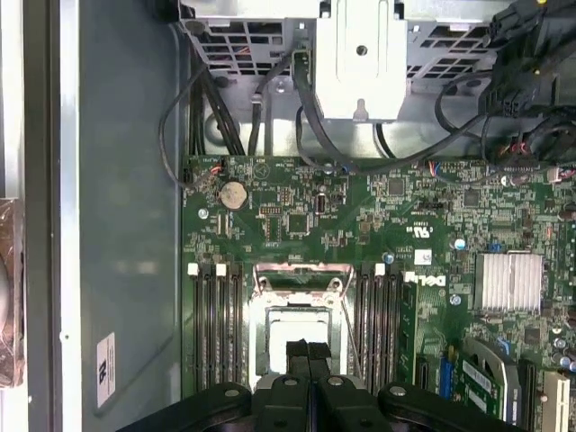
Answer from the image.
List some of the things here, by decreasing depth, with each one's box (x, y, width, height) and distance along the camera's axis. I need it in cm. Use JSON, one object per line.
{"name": "brown plastic package", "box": [0, 199, 24, 189], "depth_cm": 29.2}
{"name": "black cable", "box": [188, 88, 8, 68], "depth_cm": 28.5}
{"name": "black cable", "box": [201, 69, 44, 87], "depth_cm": 28.1}
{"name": "black cable", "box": [374, 123, 22, 35], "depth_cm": 27.7}
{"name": "green computer motherboard", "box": [182, 157, 394, 275], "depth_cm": 27.6}
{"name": "black cable", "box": [295, 106, 32, 65], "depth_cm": 27.1}
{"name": "silver heatsink", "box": [474, 253, 69, 59], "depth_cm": 26.6}
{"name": "black cable", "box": [361, 114, 124, 62], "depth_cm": 26.1}
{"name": "black cable", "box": [434, 71, 58, 69], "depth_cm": 26.0}
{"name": "black cable", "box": [187, 167, 33, 24], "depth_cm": 25.6}
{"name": "black cable", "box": [158, 64, 48, 125], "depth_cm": 25.5}
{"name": "black cable", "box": [526, 119, 50, 29], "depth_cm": 25.2}
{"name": "black cable", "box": [248, 51, 44, 105], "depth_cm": 24.2}
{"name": "green expansion card", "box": [453, 356, 51, 62], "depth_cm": 23.6}
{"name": "black cable", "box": [293, 61, 66, 112], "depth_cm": 19.8}

